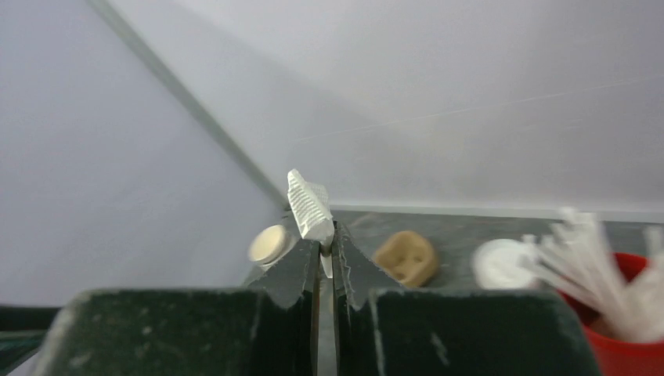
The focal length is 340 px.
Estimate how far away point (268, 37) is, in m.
0.648
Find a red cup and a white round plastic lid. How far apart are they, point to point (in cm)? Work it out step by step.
Red cup: pixel (626, 359), depth: about 33.6 cm
White round plastic lid: pixel (266, 248), depth: about 68.8 cm
Offset in the image plane: about 42.7 cm
Depth offset = 68.8 - 33.6 = 35.2 cm
Distance = sqrt(offset in the image plane^2 + depth offset^2) = sqrt(42.7^2 + 35.2^2) = 55.3 cm
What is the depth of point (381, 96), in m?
0.620
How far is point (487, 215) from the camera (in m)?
0.674
